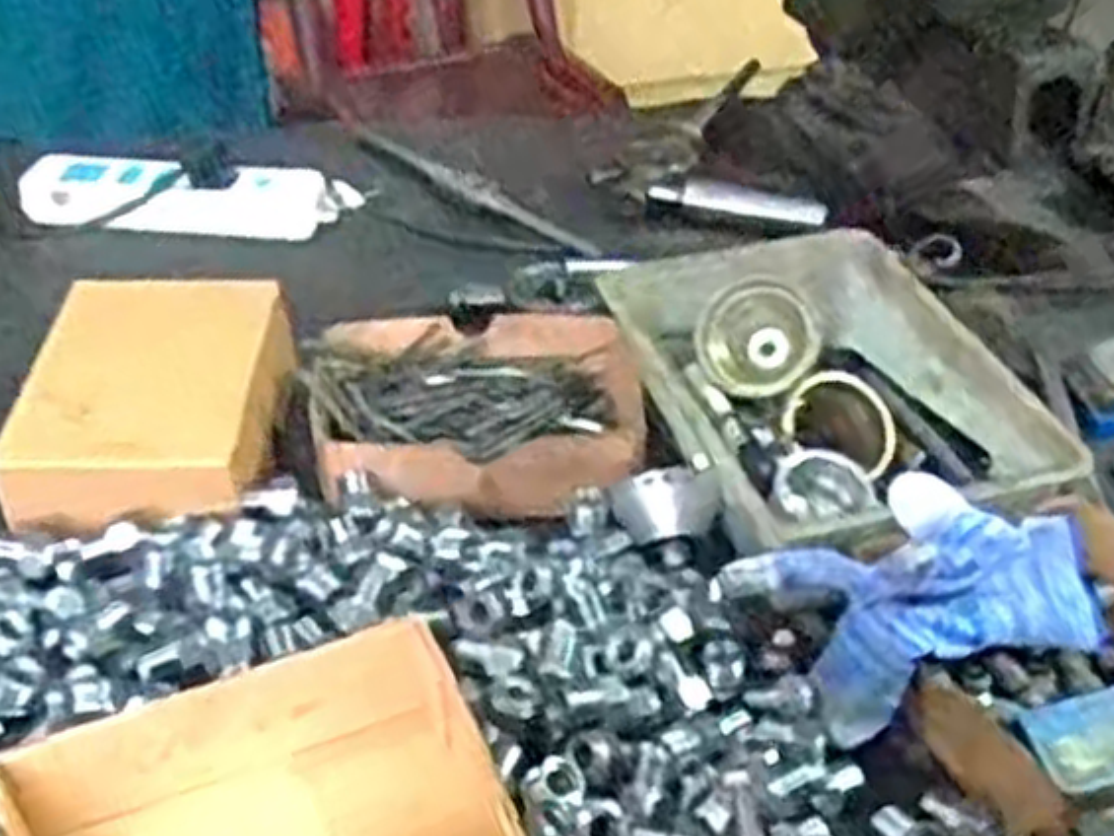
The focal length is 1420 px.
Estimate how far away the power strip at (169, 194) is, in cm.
97.3
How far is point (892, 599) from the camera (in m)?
0.57
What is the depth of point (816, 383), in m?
0.73
